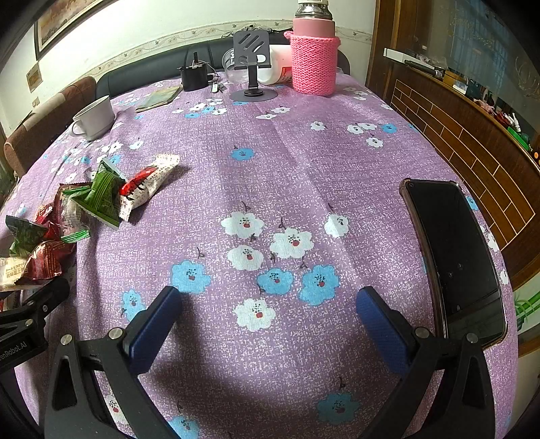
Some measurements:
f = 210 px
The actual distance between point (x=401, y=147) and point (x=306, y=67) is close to 19.7 centimeters.
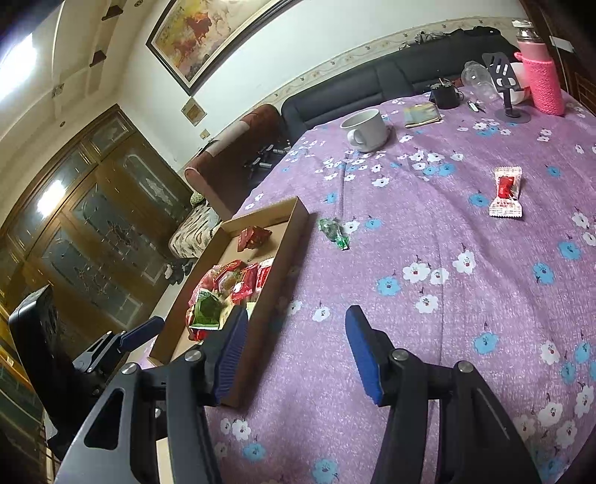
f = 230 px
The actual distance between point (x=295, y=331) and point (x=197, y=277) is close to 25.4 centimeters.
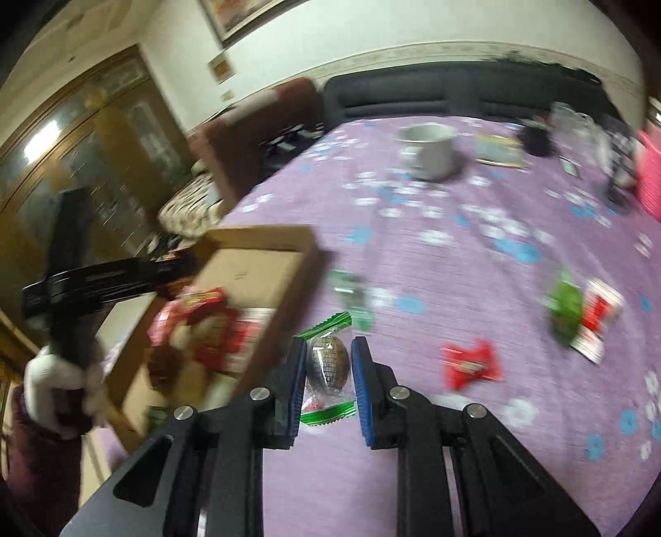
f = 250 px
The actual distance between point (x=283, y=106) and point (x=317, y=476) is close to 173.6 centimeters.
